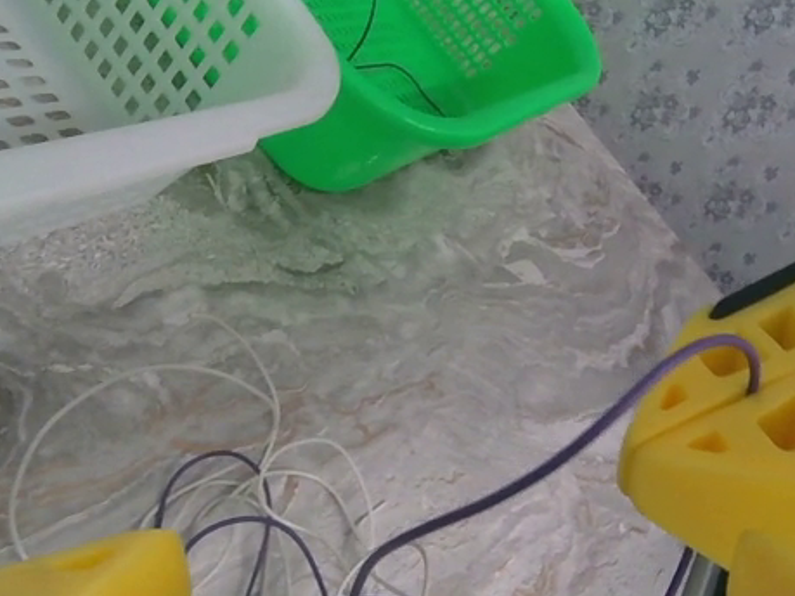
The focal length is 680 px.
Does the white basket at pixel [149, 44] come before or after the image centre in a left-to-right scan?
before
Pushing the white basket at pixel [149, 44] leftward: does that bring it nearer the image centre?
no
